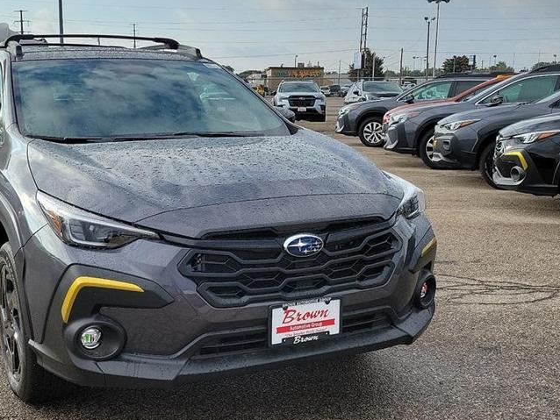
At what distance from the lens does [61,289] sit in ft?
8.46

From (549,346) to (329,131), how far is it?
1832cm

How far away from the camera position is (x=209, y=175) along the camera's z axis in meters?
2.94

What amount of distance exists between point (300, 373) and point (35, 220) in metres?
1.54

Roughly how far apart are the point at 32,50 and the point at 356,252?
2.56m

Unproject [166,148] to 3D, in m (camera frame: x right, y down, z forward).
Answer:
(-0.54, -0.29, 3.37)

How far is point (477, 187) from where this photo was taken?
34.6 ft

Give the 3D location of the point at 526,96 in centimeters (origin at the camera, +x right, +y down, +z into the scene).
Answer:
(385, -177, 1152)

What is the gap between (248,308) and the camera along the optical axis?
2.63 m

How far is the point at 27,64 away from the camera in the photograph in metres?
4.01

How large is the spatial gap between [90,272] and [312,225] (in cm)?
85

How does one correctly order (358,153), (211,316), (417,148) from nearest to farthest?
(211,316), (358,153), (417,148)

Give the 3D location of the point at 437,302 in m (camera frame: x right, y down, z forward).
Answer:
(1.02, 0.61, 4.71)

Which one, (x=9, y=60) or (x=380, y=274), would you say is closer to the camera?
(x=380, y=274)

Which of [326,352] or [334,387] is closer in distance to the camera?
[326,352]

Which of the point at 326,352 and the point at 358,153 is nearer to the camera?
the point at 326,352

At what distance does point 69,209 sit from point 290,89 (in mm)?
24347

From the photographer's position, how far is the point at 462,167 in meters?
10.4

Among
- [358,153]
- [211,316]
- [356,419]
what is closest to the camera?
[211,316]

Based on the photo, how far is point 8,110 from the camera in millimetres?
3635

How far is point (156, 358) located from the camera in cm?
260

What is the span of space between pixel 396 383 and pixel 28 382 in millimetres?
1715

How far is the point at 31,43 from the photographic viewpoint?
4.67m
